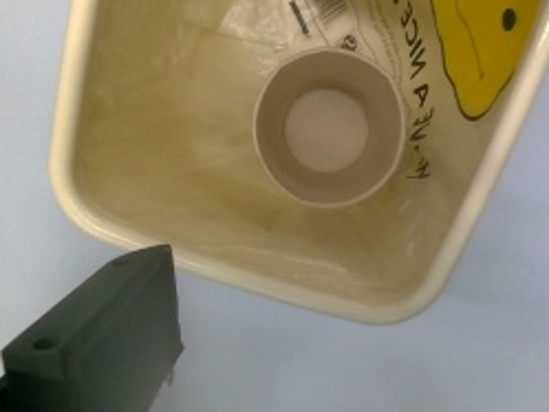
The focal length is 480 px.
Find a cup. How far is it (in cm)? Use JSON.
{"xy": [327, 128], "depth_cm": 30.4}
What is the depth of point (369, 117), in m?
0.300
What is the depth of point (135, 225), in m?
0.190
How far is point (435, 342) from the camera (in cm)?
35.6
